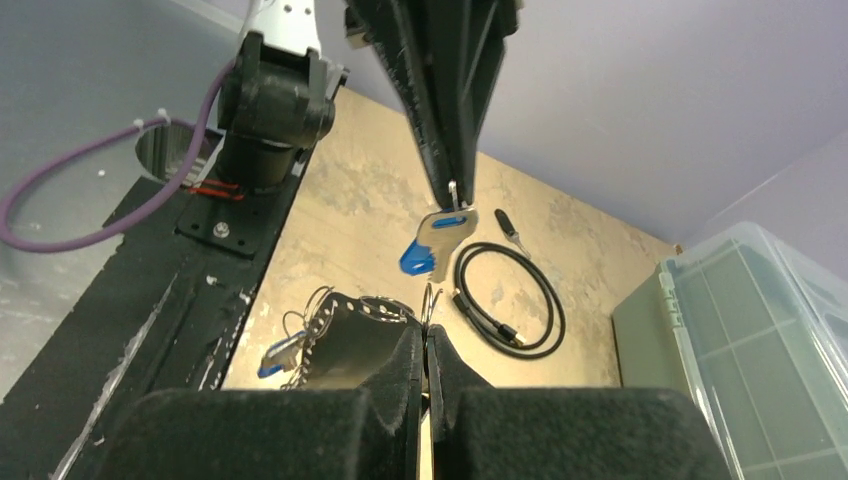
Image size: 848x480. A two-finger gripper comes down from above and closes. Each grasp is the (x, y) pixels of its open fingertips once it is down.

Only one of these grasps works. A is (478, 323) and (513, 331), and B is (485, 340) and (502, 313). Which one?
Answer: B

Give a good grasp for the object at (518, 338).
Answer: [[488, 341], [503, 315]]

